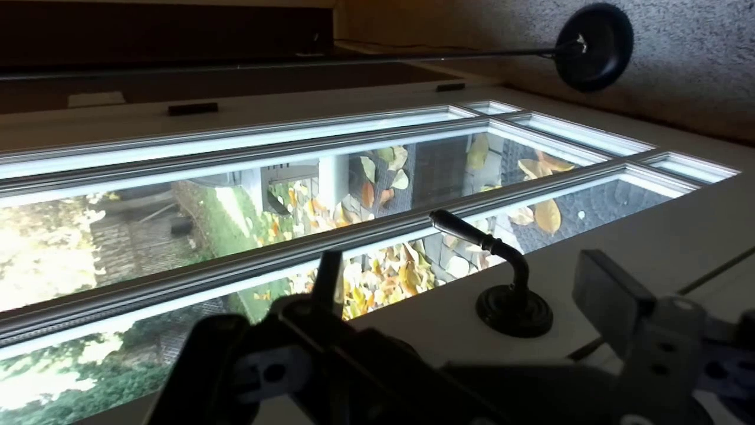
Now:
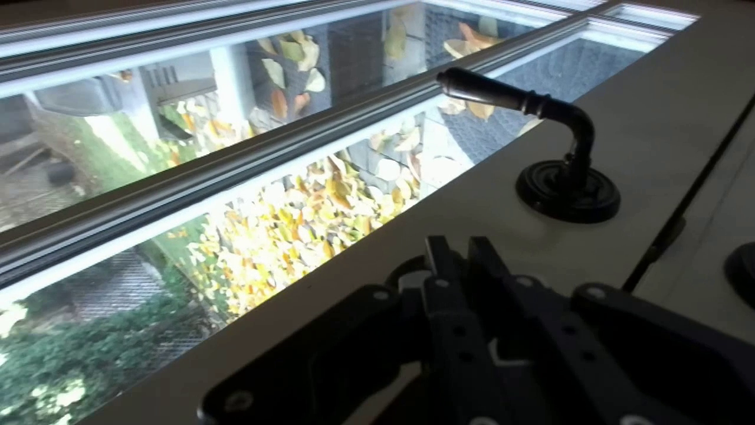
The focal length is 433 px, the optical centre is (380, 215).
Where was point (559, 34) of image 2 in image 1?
[598, 174]
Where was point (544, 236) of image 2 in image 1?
[485, 338]
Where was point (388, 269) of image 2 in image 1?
hidden
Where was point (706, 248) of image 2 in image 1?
[606, 370]
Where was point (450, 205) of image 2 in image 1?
[427, 304]
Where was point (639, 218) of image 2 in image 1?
[566, 338]
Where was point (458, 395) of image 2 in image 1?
on the gripper
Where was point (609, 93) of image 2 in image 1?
[601, 234]
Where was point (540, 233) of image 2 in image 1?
[483, 336]
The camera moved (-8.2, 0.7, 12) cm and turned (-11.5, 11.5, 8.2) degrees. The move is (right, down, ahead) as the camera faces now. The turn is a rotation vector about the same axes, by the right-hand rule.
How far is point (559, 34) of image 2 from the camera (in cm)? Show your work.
Same point in image 1: (598, 174)
Lens distortion: small
With the camera's turn undone = (598, 174) rotated by (11.5, -11.5, -8.2) degrees = (491, 66)
Disparity in x = 491 − 559 = -68 px
Pixels from centre = 491 − 380 = 111 px
Depth = (focal length × move right − pixels from centre × move ahead) / disparity = (433 × (-8.2) − 111 × 12) / (-68) = (-3550.6 − 1332) / (-68) = -4882.6 / (-68) = 71.8 cm
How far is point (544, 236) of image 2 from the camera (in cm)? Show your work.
Same point in image 1: (485, 338)
Lens distortion: small
With the camera's turn undone = (485, 338) rotated by (11.5, -11.5, -8.2) degrees = (404, 237)
Disparity in x = 404 − 544 = -140 px
Pixels from centre = 404 − 380 = 24 px
Depth = (focal length × move right − pixels from centre × move ahead) / disparity = (433 × (-8.2) − 24 × 12) / (-140) = (-3550.6 − 288) / (-140) = -3838.6 / (-140) = 27.4 cm
